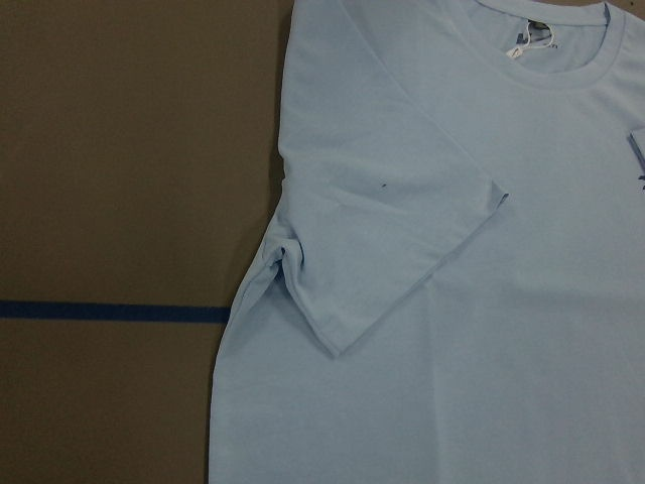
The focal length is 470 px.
1. What's the depth of the spot at pixel (434, 340) in this frame? Measure in mm. No need to be exact.
314 millimeters
2. How far back from the lens is the spot at pixel (480, 386)? Measure in mm. No need to be exact.
313 millimeters
3. Guess how far the spot at pixel (79, 84) is from the lens. Measure in mm. No need to be exact.
309 millimeters
4. how far apart the spot at pixel (434, 340) and the spot at pixel (216, 327)
Measure in mm. No need to be exact.
144 millimeters
5. Using depth, how far is the spot at pixel (305, 208) from the spot at pixel (79, 84)? Measure in mm. No need to be exact.
171 millimeters
